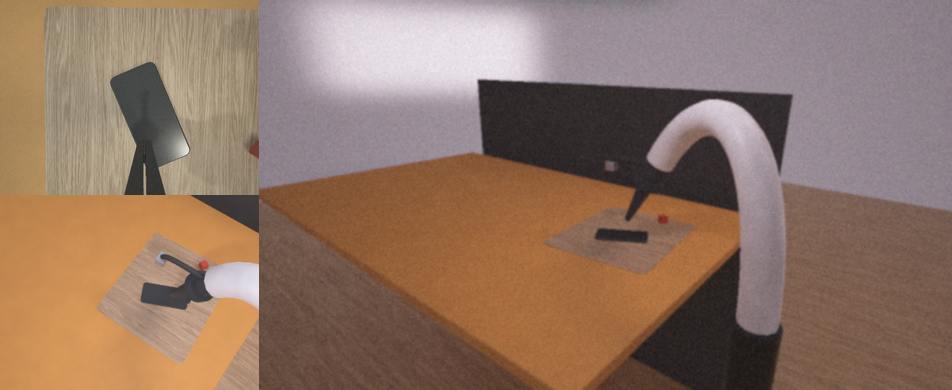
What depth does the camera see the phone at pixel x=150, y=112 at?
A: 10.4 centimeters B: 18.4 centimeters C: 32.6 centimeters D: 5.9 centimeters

B

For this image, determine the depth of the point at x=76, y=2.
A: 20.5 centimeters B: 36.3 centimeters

A

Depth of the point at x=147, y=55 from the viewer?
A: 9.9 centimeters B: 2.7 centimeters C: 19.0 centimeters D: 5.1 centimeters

C

